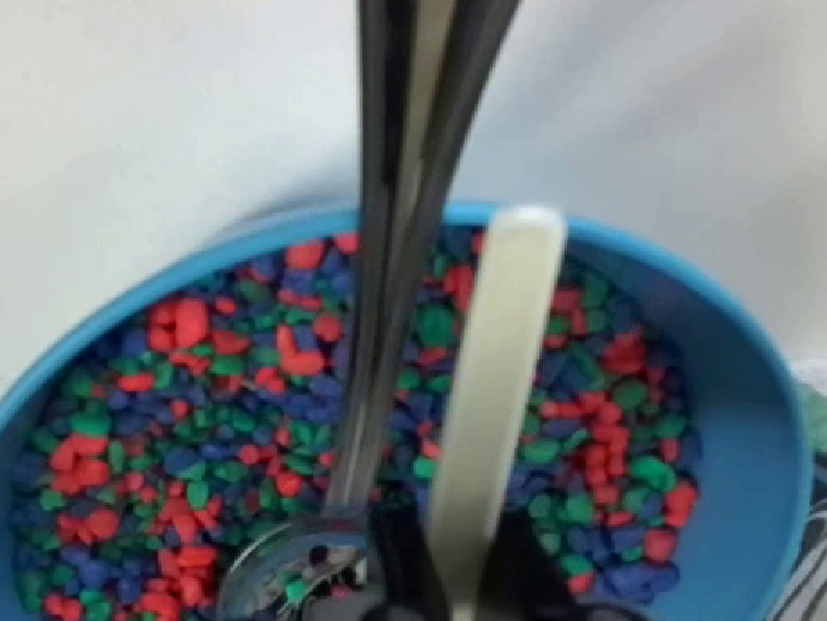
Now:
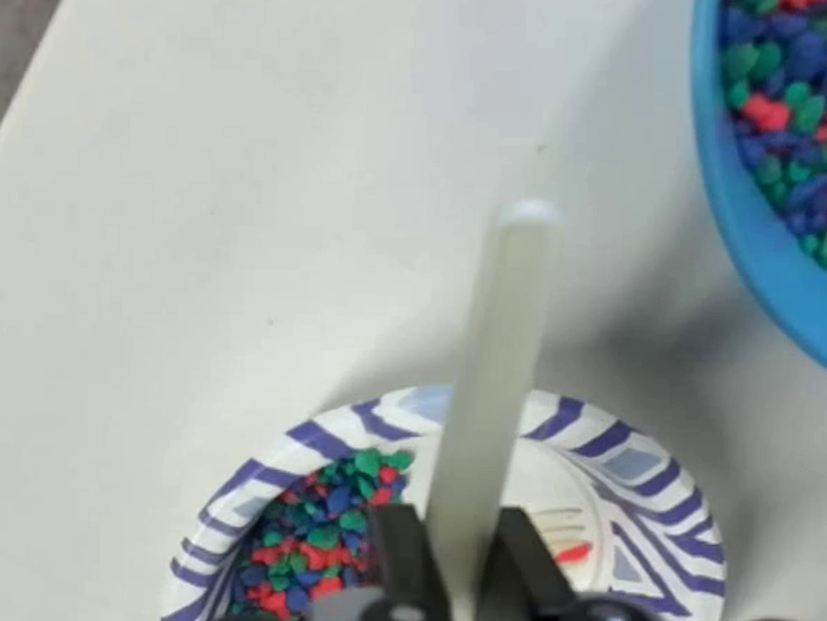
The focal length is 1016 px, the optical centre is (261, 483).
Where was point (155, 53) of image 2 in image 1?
out of view
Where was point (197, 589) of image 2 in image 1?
out of view
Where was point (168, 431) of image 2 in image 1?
out of view
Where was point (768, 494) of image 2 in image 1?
out of view
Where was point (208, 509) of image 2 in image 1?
out of view
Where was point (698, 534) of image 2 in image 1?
out of view
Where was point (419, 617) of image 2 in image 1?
on the gripper
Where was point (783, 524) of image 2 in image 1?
out of view
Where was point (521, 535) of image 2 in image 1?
on the gripper
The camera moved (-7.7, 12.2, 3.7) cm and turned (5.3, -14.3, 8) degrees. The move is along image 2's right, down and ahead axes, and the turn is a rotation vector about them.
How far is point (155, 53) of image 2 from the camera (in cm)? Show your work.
In image 1: out of view, so can't triangulate
Depth by eye ~ 22.3 cm
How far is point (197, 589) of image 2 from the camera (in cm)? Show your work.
In image 1: out of view, so can't triangulate
Depth by eye ~ 26.0 cm
